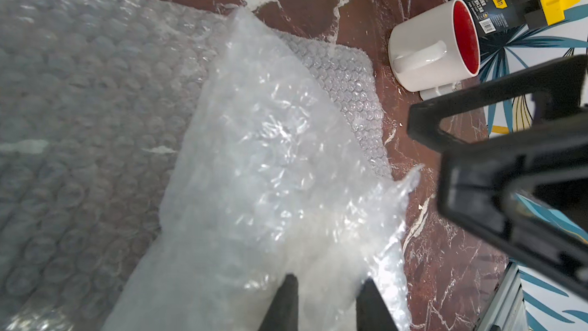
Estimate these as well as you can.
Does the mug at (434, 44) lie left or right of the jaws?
right
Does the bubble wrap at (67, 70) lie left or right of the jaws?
left
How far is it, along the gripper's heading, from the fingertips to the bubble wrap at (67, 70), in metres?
0.064 metres
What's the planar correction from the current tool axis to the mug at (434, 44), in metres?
0.111 metres right and 0.028 metres up
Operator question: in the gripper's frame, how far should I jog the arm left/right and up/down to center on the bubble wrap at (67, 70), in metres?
0.119 metres left and 0.051 metres up
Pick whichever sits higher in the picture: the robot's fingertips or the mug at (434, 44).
the mug at (434, 44)
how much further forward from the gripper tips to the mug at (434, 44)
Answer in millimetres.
228 millimetres
